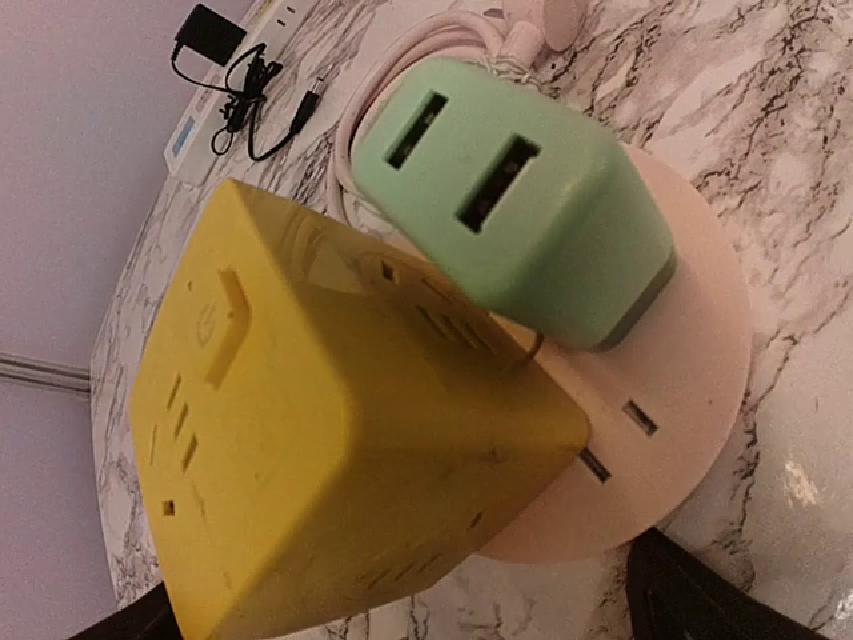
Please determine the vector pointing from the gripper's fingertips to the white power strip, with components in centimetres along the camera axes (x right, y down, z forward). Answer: (-12.6, -29.1, 18.4)
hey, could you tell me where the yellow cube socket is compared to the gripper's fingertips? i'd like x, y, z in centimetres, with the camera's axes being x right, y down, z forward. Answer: (-0.9, -4.5, -5.5)
